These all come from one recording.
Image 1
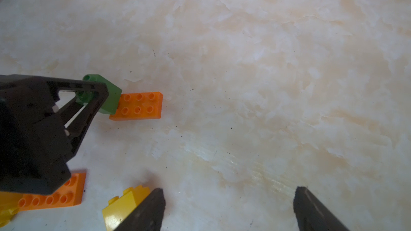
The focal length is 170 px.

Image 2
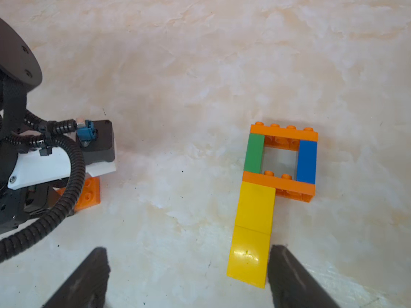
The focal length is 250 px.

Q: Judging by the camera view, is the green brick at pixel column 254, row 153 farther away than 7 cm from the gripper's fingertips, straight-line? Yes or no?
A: yes
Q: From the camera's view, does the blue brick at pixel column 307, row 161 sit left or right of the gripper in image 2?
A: right
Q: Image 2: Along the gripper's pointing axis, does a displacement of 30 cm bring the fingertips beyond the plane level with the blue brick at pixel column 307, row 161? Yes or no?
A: yes
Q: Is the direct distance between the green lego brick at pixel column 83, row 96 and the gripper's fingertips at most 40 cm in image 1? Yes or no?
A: yes
